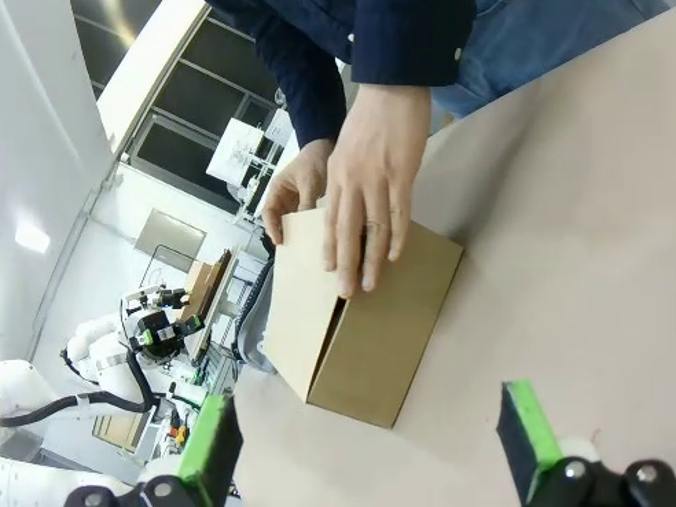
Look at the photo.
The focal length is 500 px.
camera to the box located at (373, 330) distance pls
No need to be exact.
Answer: Depth: 43cm.
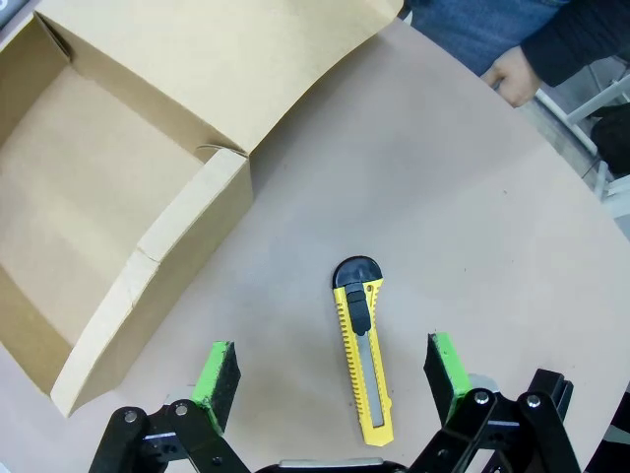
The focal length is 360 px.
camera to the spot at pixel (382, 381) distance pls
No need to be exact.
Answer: Depth: 25cm.
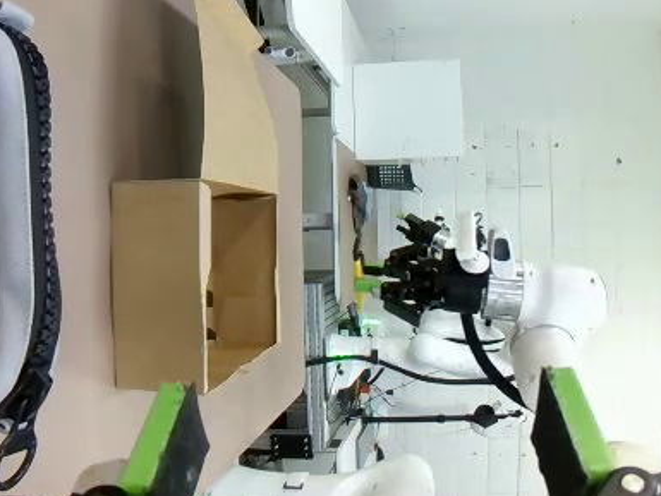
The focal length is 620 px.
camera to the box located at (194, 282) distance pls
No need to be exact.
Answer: Depth: 50cm.
